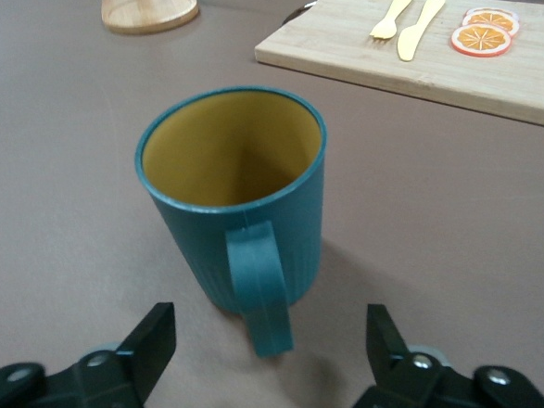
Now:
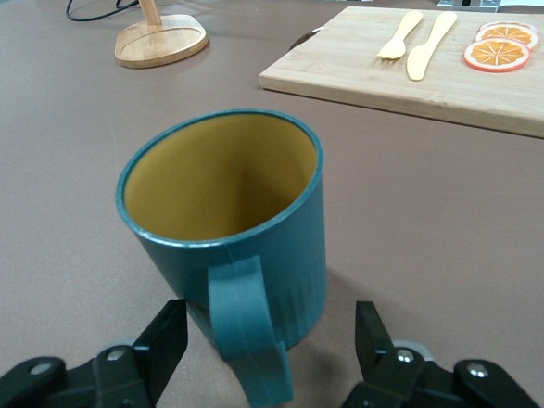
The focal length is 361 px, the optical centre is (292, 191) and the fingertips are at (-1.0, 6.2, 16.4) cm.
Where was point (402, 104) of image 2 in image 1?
[393, 83]
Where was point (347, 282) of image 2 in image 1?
[339, 251]
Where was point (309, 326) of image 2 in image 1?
[305, 287]
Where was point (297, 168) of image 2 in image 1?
[298, 143]
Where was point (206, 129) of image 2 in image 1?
[214, 104]
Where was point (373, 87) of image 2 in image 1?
[365, 65]
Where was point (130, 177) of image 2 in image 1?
[146, 146]
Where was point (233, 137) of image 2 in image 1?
[238, 113]
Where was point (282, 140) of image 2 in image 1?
[285, 117]
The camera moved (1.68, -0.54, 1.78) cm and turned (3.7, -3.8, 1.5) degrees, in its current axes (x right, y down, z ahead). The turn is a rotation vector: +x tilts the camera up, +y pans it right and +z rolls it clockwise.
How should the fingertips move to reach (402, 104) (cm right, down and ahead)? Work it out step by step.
In image 1: (393, 83)
Lens distortion: small, but the parallax is too slight for a reliable depth
Estimated depth ~ 32.5 cm
Right of the camera = (x - centre x) * depth / focal length = (402 - 292) * 32.5 / 361 = 9.9 cm
Down from the camera = (y - centre y) * depth / focal length = (104 - 191) * 32.5 / 361 = -7.8 cm
From the fingertips = (right, down, depth) - fingertips = (9.9, -7.8, 32.5) - (-1.0, 6.2, 16.4) = (10.9, -14.0, 16.1) cm
Between the fingers? no
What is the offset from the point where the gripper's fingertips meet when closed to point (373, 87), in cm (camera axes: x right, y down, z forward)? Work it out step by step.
In image 1: (365, 65)
Lens distortion: small
With the camera's turn undone = (365, 65) rotated by (-3.7, 3.8, -1.5) degrees = (386, 87)
Shift in x = 386 - 373 = 13 px
Pixels from centre = 386 - 292 = 94 px
Depth = (focal length * move right - pixels from centre * move ahead) / shift = (361 * 1.68 - 94 * 1.78) / 13 = (606.48 - 167.32) / 13 = 439.16 / 13 = 33.8 cm
Right of the camera = (x - centre x) * depth / focal length = (373 - 292) * 33.8 / 361 = 7.6 cm
Down from the camera = (y - centre y) * depth / focal length = (87 - 191) * 33.8 / 361 = -9.7 cm
From the fingertips = (right, down, depth) - fingertips = (7.6, -9.7, 33.8) - (-1.0, 6.2, 16.4) = (8.6, -15.9, 17.4) cm
Between the fingers? no
